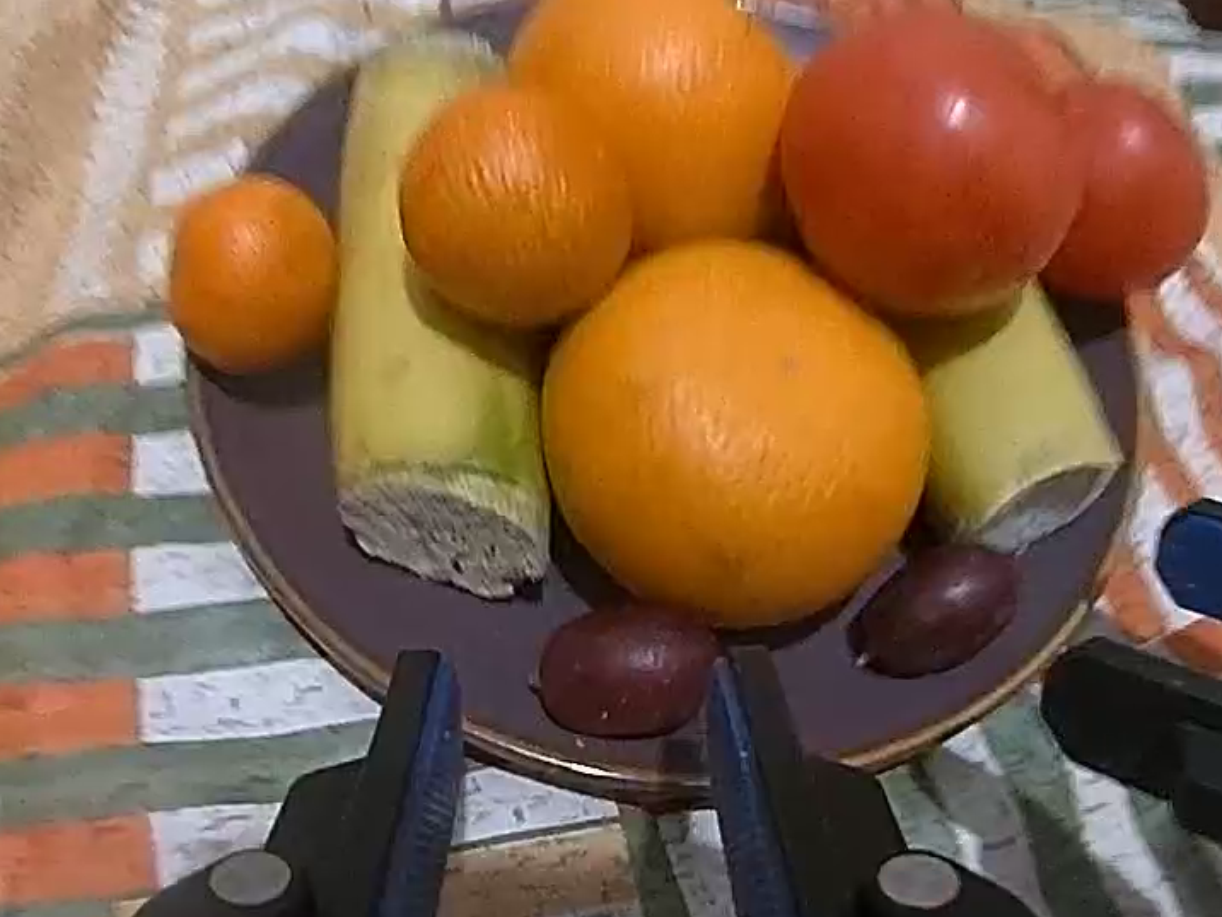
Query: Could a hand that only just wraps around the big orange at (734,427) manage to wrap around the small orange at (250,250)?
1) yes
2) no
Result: 1
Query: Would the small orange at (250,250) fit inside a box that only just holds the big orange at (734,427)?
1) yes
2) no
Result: 1
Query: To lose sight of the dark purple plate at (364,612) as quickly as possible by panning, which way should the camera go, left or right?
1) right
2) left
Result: 1
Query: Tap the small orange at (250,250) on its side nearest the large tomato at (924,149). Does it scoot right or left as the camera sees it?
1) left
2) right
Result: 1
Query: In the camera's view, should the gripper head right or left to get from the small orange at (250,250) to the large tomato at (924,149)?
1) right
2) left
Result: 1
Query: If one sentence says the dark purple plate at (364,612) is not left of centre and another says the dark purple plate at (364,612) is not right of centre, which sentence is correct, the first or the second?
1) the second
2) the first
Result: 1
